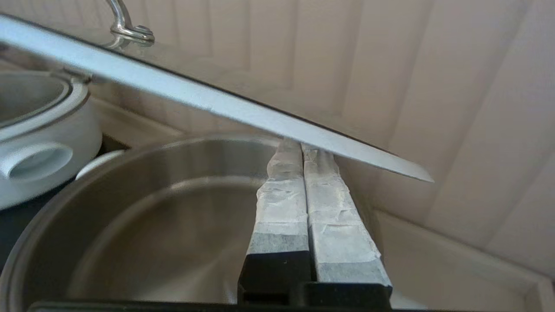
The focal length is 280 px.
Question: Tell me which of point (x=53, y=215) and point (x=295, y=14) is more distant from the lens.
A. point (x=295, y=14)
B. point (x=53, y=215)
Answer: A. point (x=295, y=14)

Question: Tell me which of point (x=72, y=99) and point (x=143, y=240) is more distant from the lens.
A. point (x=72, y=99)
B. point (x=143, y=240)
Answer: A. point (x=72, y=99)

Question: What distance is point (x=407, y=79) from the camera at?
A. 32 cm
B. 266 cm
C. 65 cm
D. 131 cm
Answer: A. 32 cm

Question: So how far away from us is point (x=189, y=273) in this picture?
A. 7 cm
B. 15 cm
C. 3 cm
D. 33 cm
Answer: D. 33 cm

